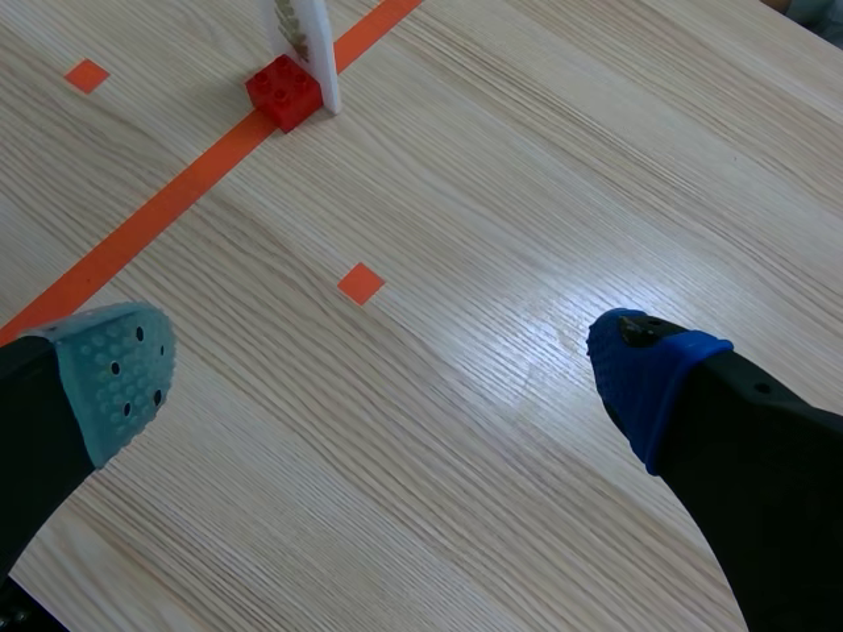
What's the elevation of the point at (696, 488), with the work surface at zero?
197 mm

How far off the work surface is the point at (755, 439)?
214 mm

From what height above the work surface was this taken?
281 mm

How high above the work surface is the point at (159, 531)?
0 mm

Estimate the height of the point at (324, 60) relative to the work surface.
40 mm

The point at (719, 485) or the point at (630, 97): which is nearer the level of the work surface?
the point at (630, 97)

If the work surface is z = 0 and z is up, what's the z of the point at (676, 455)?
193 mm

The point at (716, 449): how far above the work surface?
205 mm

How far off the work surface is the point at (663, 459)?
189 mm

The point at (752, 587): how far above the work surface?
205 mm

